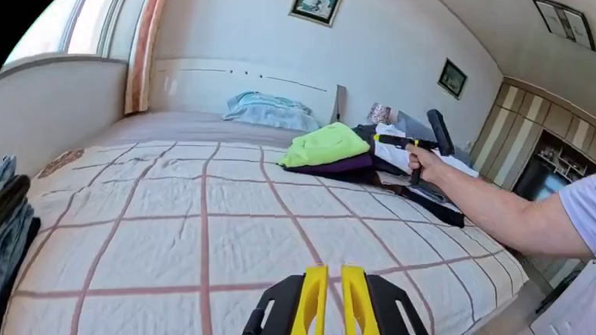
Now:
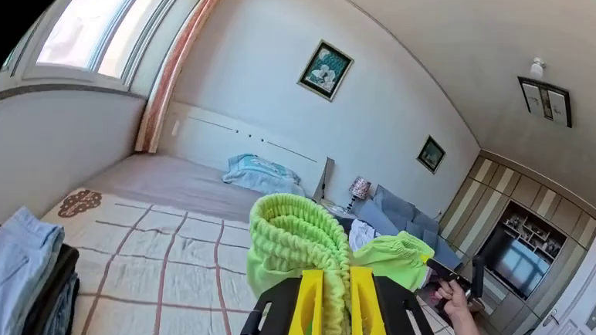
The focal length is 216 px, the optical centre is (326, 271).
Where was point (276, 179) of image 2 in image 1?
[283, 110]
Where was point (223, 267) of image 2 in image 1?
[212, 175]
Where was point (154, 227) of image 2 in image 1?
[134, 157]
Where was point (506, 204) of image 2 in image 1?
[539, 134]
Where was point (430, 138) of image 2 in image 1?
[448, 61]
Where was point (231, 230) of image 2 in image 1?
[229, 149]
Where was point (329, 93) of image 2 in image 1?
[326, 20]
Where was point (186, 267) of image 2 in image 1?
[163, 181]
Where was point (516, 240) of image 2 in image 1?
[552, 173]
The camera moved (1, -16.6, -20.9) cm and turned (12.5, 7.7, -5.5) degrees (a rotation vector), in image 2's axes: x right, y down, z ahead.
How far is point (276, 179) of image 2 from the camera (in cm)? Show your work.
In image 1: (283, 110)
Lens distortion: too large to triangulate
Estimated depth ≈ 189.0 cm
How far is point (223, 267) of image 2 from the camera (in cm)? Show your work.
In image 1: (212, 175)
Lens distortion: too large to triangulate
Estimated depth ≈ 71.9 cm
